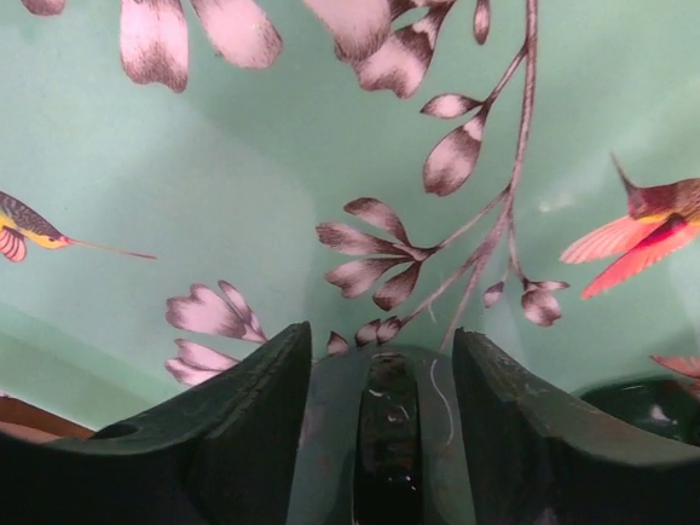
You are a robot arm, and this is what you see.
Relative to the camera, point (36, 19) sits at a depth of 128 mm.
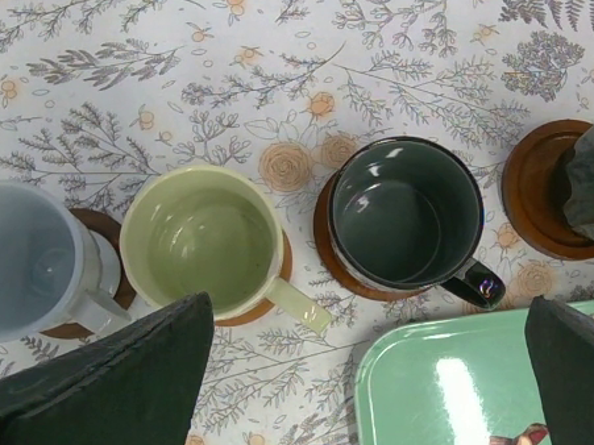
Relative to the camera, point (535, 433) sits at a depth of 382 mm.
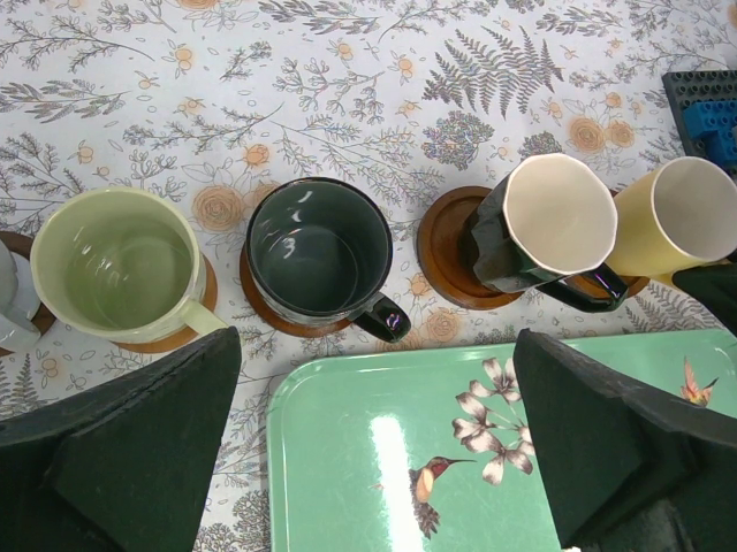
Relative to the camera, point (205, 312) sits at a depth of 297 mm.
